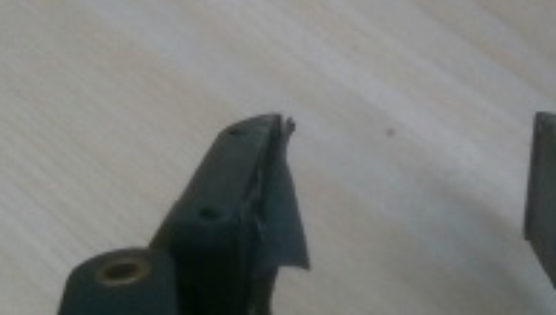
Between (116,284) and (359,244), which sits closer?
(116,284)

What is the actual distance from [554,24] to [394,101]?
43 millimetres

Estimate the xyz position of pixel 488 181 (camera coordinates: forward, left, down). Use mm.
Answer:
(135, -47, 5)

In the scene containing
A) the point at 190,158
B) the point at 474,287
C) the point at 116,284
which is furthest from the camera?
the point at 190,158

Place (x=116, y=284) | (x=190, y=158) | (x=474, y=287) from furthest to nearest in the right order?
1. (x=190, y=158)
2. (x=474, y=287)
3. (x=116, y=284)

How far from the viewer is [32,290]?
0.150m

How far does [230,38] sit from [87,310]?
0.104m

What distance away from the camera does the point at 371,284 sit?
0.440 feet

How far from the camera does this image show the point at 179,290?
72 mm

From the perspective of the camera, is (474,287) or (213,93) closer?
(474,287)

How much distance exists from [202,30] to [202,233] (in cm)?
9.8

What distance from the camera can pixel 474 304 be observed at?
128 mm

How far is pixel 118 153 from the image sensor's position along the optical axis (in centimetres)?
15.5

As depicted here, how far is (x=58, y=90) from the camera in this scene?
0.536 feet

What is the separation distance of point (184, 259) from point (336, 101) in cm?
8.3

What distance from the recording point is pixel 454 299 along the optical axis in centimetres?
13.0

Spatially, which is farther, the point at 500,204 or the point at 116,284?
the point at 500,204

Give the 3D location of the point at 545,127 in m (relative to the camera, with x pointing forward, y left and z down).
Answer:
(0.091, -0.041, -0.005)

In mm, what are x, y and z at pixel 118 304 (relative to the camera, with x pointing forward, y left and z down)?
(64, 15, 14)

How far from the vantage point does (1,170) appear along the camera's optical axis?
160 mm

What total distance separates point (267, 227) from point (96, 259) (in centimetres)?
2.4

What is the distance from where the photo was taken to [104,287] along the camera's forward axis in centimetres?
6.7
